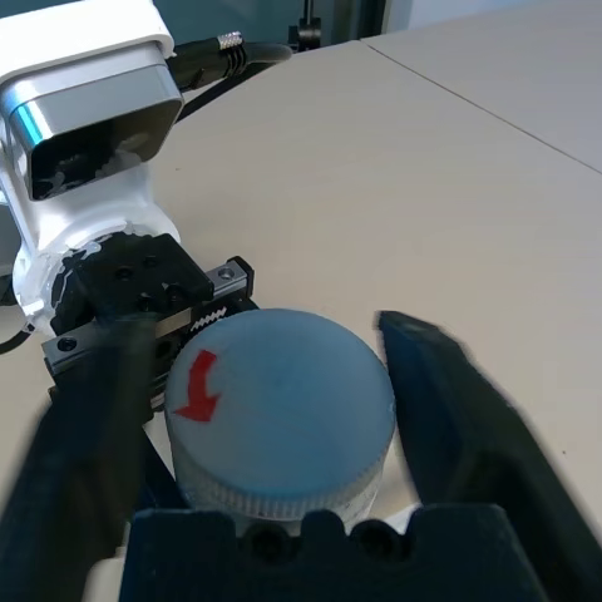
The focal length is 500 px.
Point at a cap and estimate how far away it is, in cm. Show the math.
Pixel: (279, 400)
Edges: (166, 422), (395, 422)
Size in pixels = 395 − 166 = 229 px
Actual size ≈ 5.0 cm
Distance from the camera = focal length × actual size / size in pixels = 500 × 5.0 / 229 = 10.9 cm
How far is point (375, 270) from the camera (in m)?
0.42
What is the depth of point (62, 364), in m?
0.14
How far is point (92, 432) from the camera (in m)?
0.08
